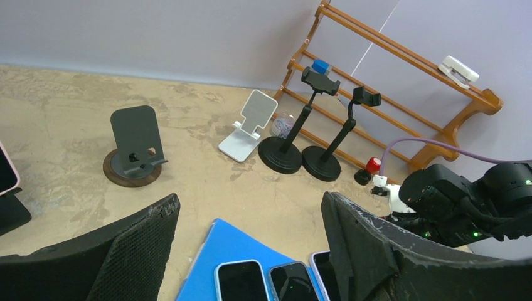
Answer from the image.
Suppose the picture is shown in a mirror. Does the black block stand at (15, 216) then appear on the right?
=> yes
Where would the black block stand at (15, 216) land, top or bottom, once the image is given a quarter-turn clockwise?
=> top
